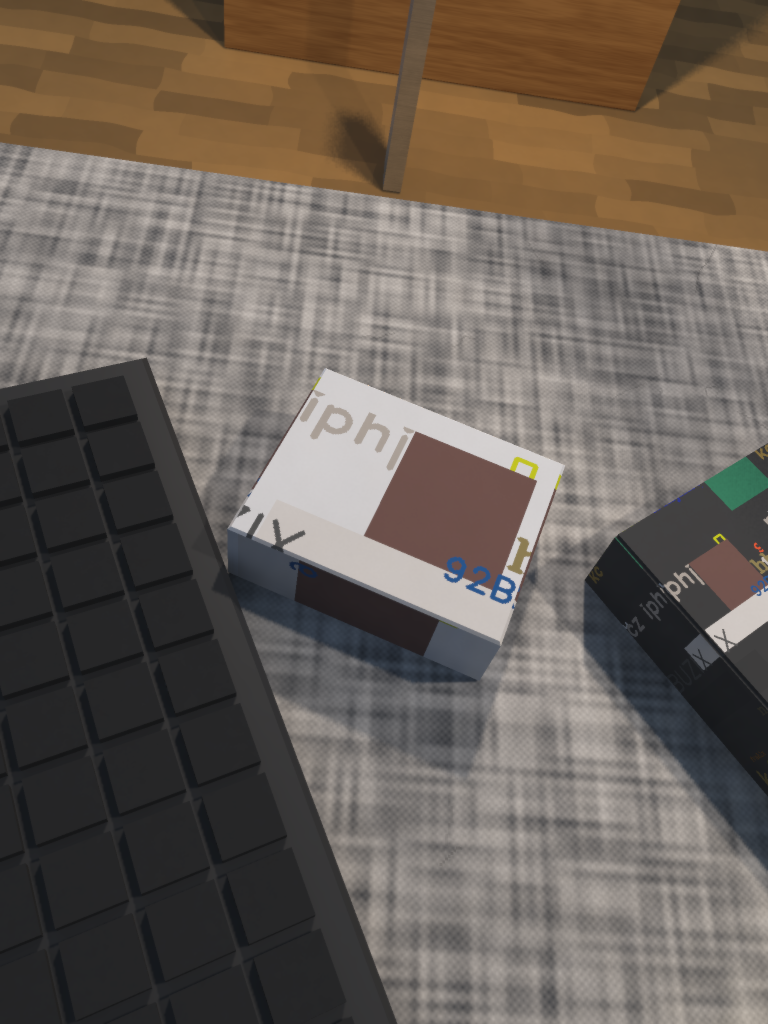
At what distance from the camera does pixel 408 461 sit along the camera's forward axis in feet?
0.865

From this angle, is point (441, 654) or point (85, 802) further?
point (441, 654)

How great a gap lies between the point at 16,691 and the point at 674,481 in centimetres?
21.9

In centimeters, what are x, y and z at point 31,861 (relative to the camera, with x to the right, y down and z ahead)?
(-8.1, 8.0, 20.4)

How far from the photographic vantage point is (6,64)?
59.96 inches

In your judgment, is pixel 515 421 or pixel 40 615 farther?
pixel 515 421

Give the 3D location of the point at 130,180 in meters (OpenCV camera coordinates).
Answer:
(-0.100, -0.131, 0.351)

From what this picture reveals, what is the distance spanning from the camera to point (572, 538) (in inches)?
11.40

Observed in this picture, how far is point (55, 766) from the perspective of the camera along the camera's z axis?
0.708 feet

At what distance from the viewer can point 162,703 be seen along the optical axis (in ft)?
0.747

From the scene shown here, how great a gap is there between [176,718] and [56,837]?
0.038 metres

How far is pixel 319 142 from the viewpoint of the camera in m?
1.529

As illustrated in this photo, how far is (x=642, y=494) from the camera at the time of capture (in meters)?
0.303

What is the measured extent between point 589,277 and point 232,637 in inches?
8.44

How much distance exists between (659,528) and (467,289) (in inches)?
5.23

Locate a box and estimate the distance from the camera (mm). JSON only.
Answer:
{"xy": [396, 522], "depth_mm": 252}

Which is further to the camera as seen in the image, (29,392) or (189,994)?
(29,392)

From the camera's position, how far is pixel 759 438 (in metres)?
0.325
